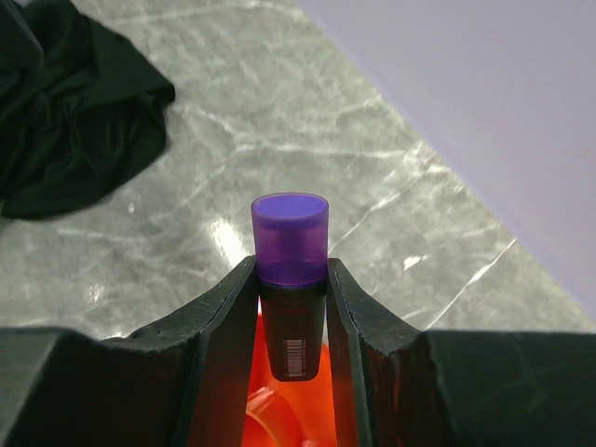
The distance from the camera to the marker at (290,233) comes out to 4.7 in.
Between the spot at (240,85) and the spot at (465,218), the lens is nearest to the spot at (465,218).
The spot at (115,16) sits 17.5 in from the camera.
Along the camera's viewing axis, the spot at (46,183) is 12.7 in out.
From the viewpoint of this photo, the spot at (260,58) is 16.2 in away.
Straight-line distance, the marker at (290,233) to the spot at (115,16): 18.7 in.
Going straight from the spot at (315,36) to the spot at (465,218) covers 10.6 in.
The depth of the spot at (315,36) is 16.7 in.
